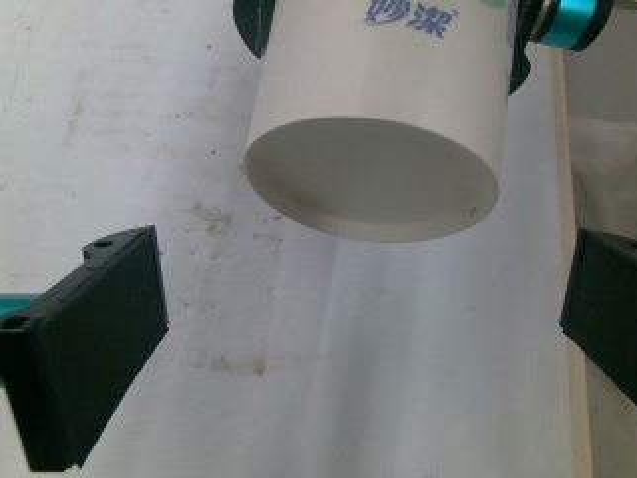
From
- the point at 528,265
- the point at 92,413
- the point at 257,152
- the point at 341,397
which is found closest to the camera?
the point at 92,413

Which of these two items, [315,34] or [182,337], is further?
[182,337]

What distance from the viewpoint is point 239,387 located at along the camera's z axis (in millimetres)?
191

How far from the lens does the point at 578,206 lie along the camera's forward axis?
36.4cm

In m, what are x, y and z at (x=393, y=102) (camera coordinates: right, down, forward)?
(0.014, -0.025, 0.079)

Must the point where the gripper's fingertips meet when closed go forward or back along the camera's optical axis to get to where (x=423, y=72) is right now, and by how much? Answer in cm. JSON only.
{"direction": "back", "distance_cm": 3.3}

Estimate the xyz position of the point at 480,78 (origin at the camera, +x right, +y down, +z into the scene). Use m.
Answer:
(0.033, -0.032, 0.086)

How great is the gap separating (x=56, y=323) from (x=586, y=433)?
0.214 metres

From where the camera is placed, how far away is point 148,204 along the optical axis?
0.218 metres

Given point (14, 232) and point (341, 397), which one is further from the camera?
point (14, 232)

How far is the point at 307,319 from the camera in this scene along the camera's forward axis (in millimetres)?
201

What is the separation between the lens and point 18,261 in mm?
208

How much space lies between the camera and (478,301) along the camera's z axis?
0.205 meters

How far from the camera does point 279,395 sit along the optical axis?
190 millimetres

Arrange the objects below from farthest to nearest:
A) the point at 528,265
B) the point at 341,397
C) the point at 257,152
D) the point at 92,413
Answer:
the point at 528,265
the point at 341,397
the point at 257,152
the point at 92,413

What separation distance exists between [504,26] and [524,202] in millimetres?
147

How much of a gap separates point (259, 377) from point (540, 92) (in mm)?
216

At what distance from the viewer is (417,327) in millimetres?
200

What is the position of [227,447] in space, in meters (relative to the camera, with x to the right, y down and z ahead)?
(-0.038, 0.089, 0.184)

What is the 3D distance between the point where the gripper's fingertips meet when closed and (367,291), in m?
0.094

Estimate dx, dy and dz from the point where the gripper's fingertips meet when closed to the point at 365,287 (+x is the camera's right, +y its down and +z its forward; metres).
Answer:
(0.011, 0.016, 0.093)

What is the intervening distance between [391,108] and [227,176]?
157 millimetres

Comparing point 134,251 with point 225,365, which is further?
point 225,365

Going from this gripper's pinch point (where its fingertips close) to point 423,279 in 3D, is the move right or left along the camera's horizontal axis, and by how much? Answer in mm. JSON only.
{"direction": "right", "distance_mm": 39}

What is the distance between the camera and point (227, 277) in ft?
0.678

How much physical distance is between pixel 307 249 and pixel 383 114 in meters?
0.138
